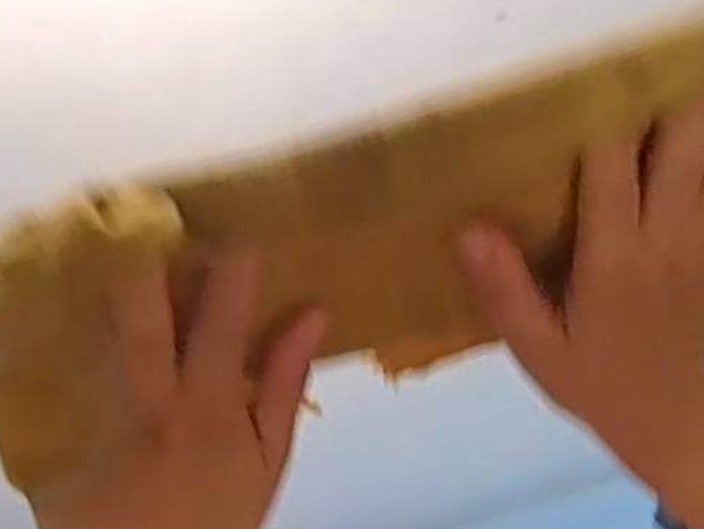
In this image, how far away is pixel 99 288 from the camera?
240 millimetres

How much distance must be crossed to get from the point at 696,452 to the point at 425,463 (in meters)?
1.270

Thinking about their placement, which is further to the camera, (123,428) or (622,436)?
(622,436)

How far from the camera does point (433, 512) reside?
1572mm

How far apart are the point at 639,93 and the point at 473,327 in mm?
113

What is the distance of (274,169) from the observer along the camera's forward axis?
0.796ft

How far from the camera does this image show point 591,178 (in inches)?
11.40

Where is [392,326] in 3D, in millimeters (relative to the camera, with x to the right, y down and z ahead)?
(15, 23, 342)

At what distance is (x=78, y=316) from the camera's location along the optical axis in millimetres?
245

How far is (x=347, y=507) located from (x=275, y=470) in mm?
1357

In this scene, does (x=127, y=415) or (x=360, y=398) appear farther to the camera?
(x=360, y=398)

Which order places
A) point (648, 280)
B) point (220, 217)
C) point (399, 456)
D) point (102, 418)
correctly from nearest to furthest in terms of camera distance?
point (220, 217), point (102, 418), point (648, 280), point (399, 456)

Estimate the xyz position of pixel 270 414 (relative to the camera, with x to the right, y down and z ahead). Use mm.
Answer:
(-28, 51, 316)

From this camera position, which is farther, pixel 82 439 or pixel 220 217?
pixel 82 439

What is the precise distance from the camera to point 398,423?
160.2cm

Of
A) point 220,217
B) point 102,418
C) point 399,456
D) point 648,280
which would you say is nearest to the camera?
point 220,217

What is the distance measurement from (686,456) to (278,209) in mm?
191

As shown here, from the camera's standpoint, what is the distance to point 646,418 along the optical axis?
34.0 cm

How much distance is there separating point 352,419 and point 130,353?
1.378 meters

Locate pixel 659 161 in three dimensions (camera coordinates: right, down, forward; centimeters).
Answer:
(9.5, -3.2, 29.4)

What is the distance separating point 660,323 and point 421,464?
51.13 inches

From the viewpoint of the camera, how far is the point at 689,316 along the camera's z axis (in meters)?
0.340

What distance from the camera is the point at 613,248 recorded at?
30.5 centimetres
